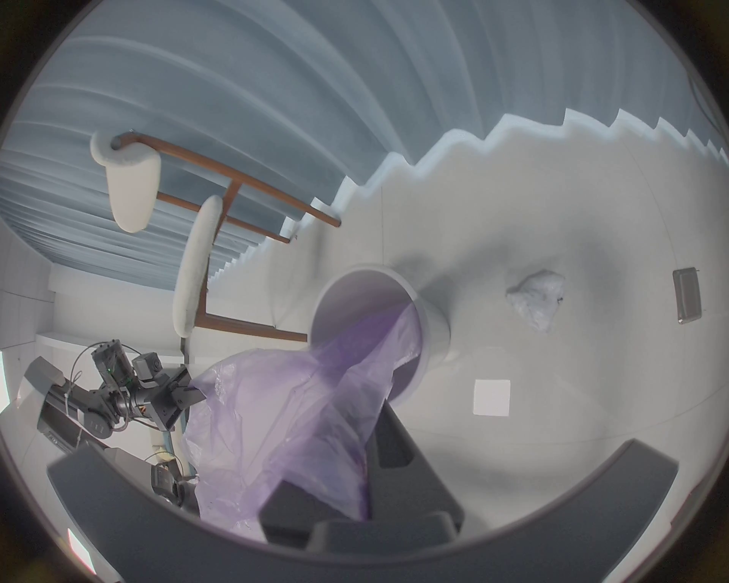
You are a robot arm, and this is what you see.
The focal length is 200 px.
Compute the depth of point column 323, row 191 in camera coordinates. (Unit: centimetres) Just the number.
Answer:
67.0
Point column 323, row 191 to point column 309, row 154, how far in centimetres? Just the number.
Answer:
15.0
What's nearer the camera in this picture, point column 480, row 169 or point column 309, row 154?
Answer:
point column 480, row 169
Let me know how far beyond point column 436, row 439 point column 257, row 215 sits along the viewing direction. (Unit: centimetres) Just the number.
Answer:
40.6
